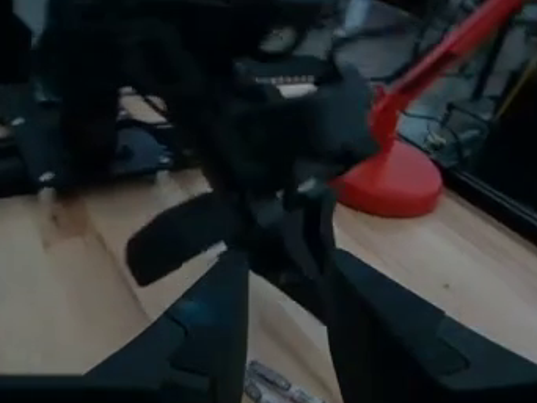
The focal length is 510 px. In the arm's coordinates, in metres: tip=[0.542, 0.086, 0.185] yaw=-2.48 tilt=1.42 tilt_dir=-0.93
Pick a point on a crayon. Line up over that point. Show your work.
Crayon: at (272, 378)
Spot straight below the gripper: below the picture
Gap right in the picture ≈ 0.034 m
Gap up in the picture ≈ 0.127 m
Picture right, in the arm's axes = (cos(yaw), sin(yaw)) = (cos(-2.48), sin(-2.48)) = (-0.789, -0.614)
Picture up, in the arm's axes = (-sin(yaw), cos(yaw)) = (0.614, -0.789)
Move = gap right × picture right + gap up × picture up = 0.034 × (-0.789, -0.614) + 0.127 × (0.614, -0.789) = (0.051, -0.121) m
New position = tip + move = (0.542, 0.086) + (0.051, -0.121) = (0.593, -0.035) m
Length of the move = √(0.051² + (-0.121)²) = 0.131 m
Lined up before the move (within 0.02 m)? 0.131 ≥ 0.02, so no
